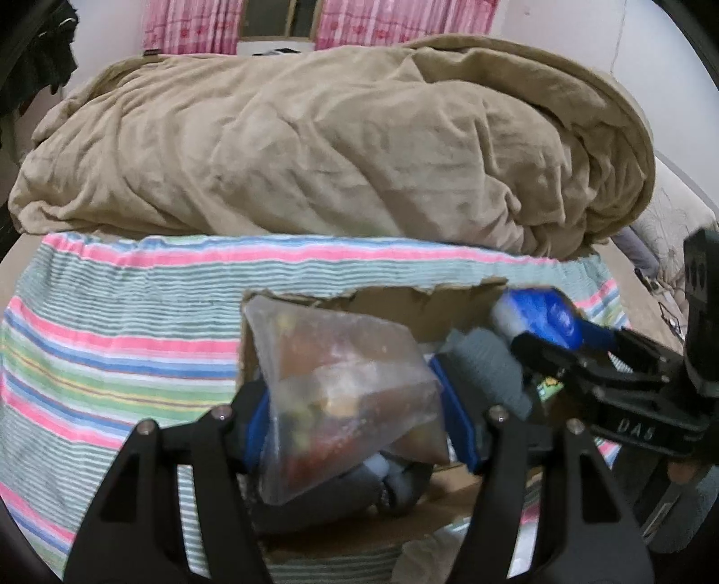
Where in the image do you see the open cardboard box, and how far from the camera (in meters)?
[449,309], 0.180 meters

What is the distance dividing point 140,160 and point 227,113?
4.67 inches

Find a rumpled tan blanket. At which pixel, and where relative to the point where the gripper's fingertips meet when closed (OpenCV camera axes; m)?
(337,148), offset (-0.019, -0.175, 0.115)

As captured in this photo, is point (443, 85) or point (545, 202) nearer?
point (443, 85)

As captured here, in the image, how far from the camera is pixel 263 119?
0.250 metres

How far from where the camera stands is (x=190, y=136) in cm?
23.2

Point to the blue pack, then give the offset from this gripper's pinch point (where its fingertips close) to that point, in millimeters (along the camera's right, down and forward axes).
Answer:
[544, 314], offset (123, -19, 20)

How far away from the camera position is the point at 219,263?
209mm

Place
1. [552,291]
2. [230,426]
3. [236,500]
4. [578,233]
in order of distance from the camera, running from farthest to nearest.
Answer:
[578,233] > [552,291] > [230,426] > [236,500]

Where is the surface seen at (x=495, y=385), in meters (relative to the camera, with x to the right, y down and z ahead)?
(0.074, 0.050, 0.129)

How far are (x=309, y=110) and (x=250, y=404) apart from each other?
287 mm

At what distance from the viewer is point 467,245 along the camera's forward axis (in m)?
0.289

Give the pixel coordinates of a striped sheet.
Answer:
(112, 341)

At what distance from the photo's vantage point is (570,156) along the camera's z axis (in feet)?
0.882

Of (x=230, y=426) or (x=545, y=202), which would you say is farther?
(x=545, y=202)

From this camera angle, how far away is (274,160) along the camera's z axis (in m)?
0.241

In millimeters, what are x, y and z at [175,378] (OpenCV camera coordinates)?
(-131, 63, 160)

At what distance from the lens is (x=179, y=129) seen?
23.0cm

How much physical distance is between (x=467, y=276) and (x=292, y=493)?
0.816 feet

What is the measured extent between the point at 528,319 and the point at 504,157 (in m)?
0.225

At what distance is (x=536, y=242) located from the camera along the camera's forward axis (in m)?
0.354
